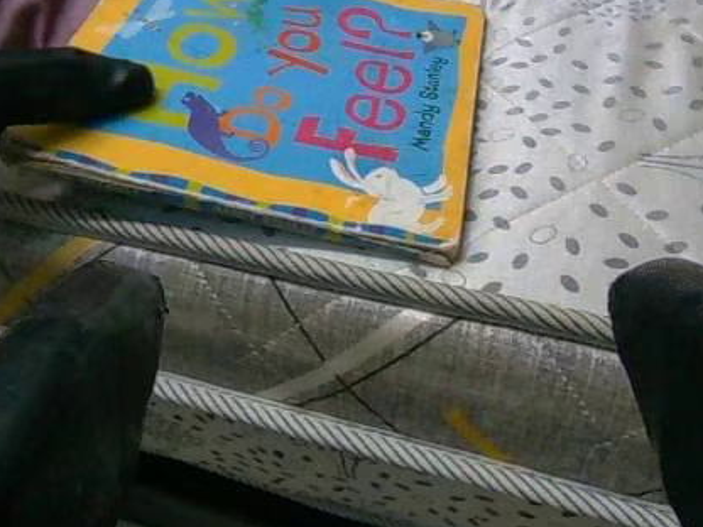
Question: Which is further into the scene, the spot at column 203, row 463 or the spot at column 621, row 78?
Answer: The spot at column 203, row 463.

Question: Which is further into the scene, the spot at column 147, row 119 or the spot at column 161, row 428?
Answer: The spot at column 161, row 428.

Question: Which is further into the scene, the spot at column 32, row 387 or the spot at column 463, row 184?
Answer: The spot at column 463, row 184.

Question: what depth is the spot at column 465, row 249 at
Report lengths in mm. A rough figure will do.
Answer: Approx. 272 millimeters.

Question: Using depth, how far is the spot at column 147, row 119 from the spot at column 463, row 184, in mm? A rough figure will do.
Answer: Approx. 137 millimeters.

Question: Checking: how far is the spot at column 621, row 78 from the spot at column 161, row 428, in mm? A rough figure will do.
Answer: Approx. 289 millimeters.

